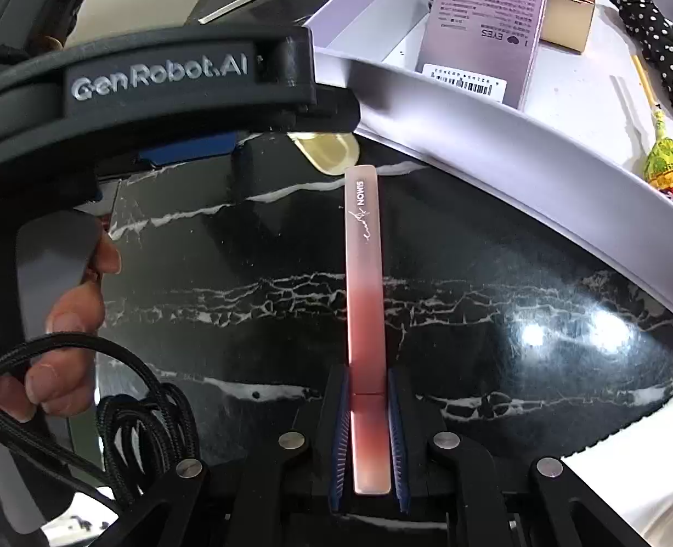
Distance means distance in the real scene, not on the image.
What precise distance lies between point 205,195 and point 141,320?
98 mm

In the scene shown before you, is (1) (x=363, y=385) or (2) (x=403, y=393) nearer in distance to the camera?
(2) (x=403, y=393)

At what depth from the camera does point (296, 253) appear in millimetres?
172

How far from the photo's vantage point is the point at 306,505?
6.4 cm

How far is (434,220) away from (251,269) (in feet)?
0.323

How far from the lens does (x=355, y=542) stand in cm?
12.7

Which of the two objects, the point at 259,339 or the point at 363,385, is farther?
the point at 259,339

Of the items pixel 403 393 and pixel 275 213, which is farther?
pixel 275 213

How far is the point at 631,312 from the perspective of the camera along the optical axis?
10.5cm

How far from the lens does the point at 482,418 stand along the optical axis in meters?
0.122

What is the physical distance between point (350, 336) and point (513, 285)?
0.072 meters

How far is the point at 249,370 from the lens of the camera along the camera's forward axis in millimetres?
168

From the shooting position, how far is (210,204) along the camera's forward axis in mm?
204

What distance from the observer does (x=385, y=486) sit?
0.351 feet

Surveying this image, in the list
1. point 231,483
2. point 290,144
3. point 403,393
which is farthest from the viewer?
point 290,144

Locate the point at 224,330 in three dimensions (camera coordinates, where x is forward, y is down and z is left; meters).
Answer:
(0.179, 0.031, 0.063)

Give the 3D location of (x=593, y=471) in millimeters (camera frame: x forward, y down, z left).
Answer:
(94, 84, -108)

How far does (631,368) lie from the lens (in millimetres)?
99

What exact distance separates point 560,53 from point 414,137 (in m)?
0.120

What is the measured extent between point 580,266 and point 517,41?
4.35 inches

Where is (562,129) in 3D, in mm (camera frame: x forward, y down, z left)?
(129, -73, -110)

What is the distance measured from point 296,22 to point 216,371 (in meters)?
0.272

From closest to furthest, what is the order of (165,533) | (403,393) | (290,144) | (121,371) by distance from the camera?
(165,533) → (403,393) → (290,144) → (121,371)
